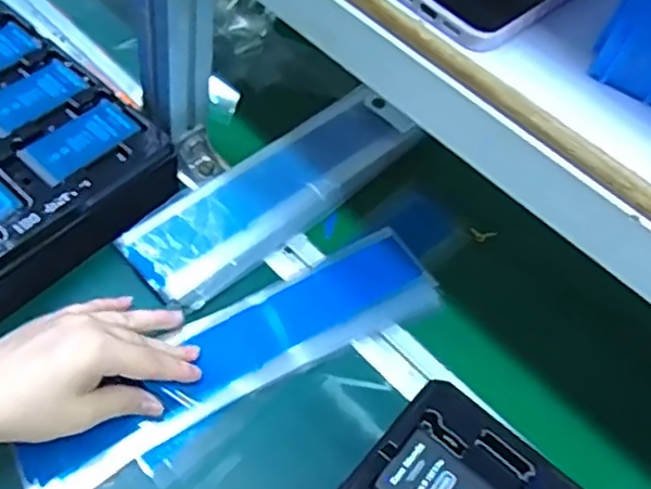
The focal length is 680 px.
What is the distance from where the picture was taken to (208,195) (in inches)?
20.51

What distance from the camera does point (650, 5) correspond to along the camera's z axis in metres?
0.318

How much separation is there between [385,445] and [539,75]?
210 millimetres

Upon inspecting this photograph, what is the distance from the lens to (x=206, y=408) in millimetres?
458

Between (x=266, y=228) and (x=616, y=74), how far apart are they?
0.269m

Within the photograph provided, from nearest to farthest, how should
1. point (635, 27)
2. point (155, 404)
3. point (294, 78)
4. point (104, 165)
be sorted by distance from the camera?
point (635, 27), point (155, 404), point (104, 165), point (294, 78)

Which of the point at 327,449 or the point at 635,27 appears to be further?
the point at 327,449

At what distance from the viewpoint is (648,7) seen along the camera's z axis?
318mm

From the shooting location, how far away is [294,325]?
1.663ft

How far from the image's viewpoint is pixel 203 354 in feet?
1.566

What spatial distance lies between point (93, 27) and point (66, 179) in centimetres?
21.9

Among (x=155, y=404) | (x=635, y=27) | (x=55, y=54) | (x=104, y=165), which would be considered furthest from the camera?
(x=55, y=54)

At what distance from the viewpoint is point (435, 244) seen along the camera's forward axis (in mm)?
571

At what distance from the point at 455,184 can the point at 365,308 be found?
156 millimetres

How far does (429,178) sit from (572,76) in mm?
255

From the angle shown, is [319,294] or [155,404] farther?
[319,294]

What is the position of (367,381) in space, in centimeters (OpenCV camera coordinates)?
(2.9, 9.9, 50.0)

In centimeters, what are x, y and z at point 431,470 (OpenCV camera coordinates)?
(5.4, 11.8, 36.3)

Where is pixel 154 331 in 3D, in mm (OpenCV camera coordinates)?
(-121, 61, 472)

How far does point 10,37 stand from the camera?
0.554m

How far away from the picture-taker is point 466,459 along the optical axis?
372 millimetres

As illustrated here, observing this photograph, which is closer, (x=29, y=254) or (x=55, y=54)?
(x=29, y=254)

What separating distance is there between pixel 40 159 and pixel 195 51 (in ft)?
0.459
